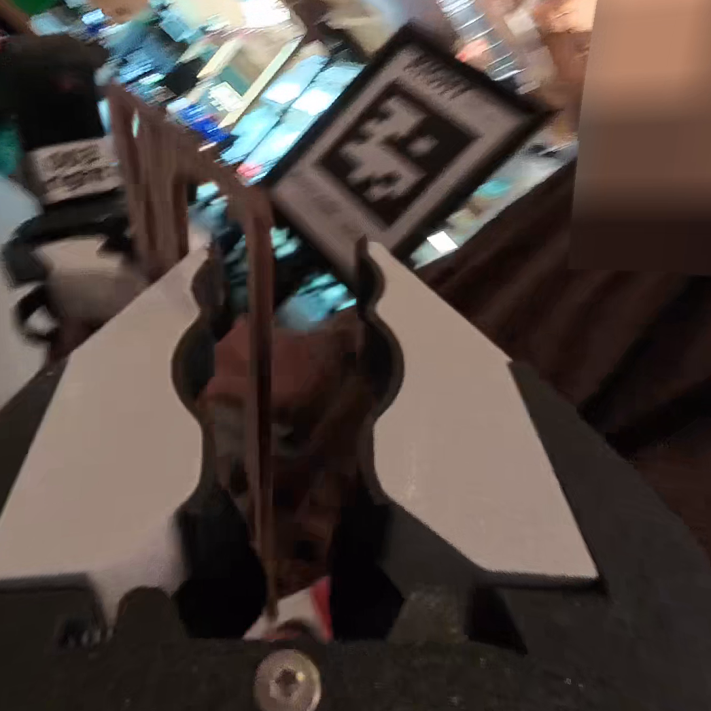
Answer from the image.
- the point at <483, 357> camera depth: 10.0 centimetres
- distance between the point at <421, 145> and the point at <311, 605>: 52.4 centimetres
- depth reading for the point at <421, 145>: 65.8 centimetres
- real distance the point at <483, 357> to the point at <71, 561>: 7.1 centimetres
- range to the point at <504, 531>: 7.2 centimetres
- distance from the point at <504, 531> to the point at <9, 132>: 313.5 centimetres
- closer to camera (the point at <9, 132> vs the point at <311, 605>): the point at <311, 605>
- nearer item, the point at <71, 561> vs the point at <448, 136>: the point at <71, 561>
